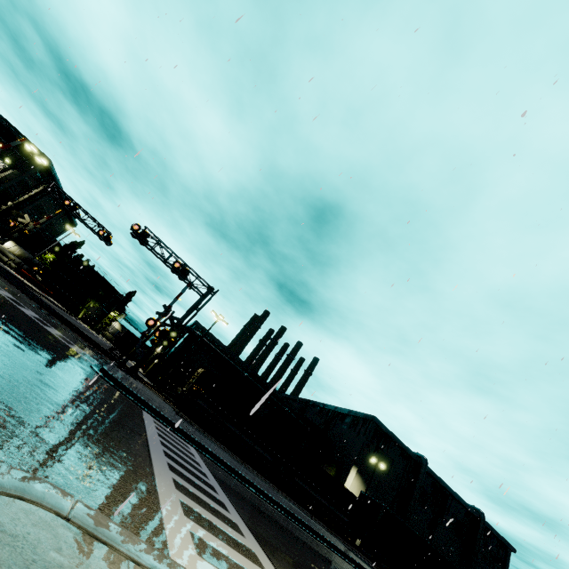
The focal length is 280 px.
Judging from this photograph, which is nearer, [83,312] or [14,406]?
[14,406]

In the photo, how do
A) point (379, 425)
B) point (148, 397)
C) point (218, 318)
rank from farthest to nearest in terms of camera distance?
point (379, 425) > point (218, 318) > point (148, 397)

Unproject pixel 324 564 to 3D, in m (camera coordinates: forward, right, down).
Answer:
(9.64, 1.37, 9.51)

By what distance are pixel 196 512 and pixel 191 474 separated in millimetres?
2818

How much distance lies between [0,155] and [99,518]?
2318 inches

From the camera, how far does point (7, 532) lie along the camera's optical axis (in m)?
1.55

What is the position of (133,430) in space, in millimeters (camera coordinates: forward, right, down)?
(7312, -3873, 3759)

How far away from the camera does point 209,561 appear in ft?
12.2

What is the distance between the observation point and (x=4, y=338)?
250 inches

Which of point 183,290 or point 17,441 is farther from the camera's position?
point 183,290

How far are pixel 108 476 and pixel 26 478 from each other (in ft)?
7.48

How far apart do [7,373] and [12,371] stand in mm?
349

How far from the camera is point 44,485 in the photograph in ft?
6.84

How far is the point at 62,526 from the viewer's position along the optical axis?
1.88 m

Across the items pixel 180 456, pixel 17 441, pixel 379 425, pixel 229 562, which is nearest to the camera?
pixel 17 441

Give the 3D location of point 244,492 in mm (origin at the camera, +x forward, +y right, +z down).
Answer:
(11328, -1575, 8301)

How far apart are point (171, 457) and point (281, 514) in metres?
9.14

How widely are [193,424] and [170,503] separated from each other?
19786 millimetres

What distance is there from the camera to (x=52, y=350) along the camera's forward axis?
9.28 m

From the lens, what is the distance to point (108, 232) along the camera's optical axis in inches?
1199

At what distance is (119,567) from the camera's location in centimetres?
192

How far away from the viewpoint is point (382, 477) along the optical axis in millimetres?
44375
